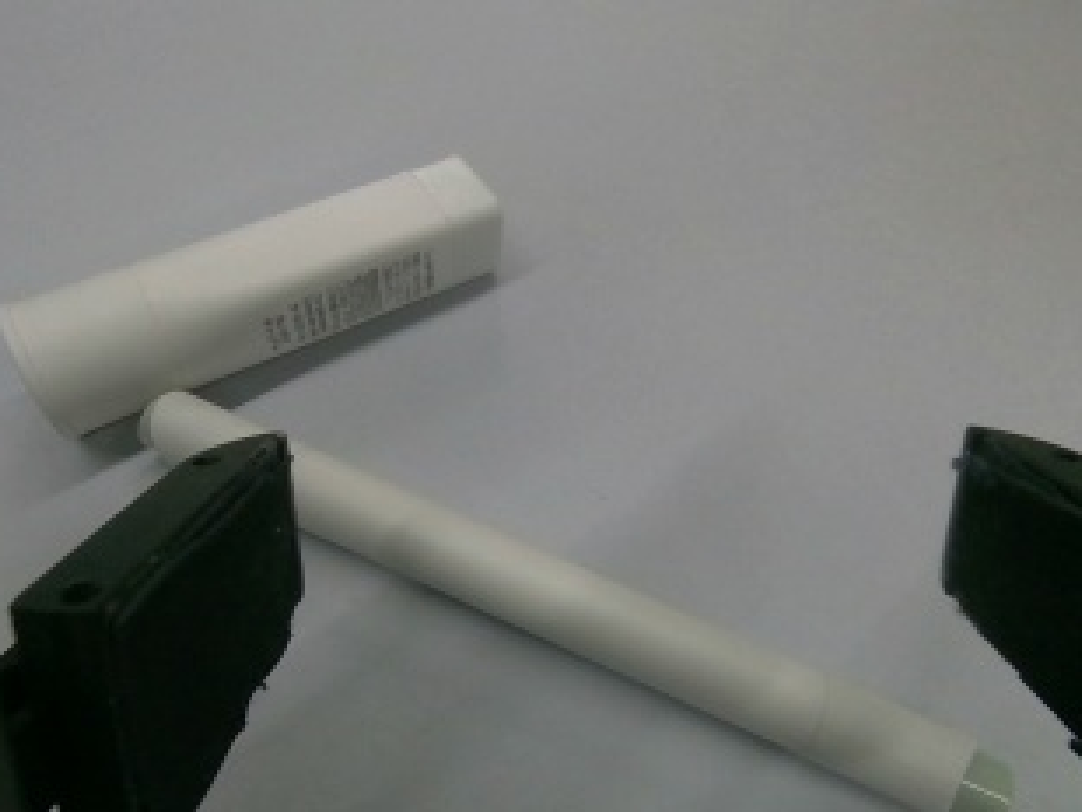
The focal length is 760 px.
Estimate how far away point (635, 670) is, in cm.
11.7
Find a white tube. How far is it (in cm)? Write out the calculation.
Location: (152, 327)
Edge pixels: (22, 377), (500, 217)
Size in the image = √((500 - 22)² + (377 - 217)²) = 504 px
True size ≈ 8.8 cm
Distance = focal length · true size / size in the image = 760 · 8.8 / 504 = 13.3 cm
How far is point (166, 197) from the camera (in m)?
0.17
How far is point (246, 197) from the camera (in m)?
0.17
